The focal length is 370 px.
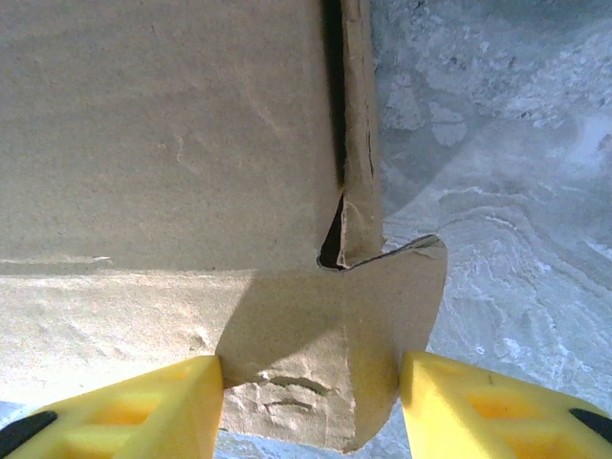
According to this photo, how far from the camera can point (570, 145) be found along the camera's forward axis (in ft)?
0.412

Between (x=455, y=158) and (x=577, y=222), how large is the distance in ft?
0.156

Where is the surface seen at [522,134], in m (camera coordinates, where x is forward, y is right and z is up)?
(0.128, 0.075, 0.033)

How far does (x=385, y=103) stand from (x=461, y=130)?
2.9cm

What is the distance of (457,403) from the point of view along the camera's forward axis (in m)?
0.065

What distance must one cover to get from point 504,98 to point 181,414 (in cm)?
13.4

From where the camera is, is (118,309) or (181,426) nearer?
(181,426)

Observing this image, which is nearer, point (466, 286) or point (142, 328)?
point (142, 328)

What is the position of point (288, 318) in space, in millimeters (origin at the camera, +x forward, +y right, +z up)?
(85, -4, -20)

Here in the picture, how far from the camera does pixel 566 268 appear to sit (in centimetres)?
13.4

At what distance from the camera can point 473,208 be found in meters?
0.138

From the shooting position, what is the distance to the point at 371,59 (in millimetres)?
133

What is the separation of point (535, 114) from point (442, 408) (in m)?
0.107

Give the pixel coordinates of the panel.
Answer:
[173, 124]

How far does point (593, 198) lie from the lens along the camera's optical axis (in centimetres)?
12.7

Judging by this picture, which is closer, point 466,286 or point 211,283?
point 211,283

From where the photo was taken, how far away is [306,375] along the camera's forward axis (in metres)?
0.087

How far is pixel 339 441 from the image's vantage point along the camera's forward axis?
8.8 cm
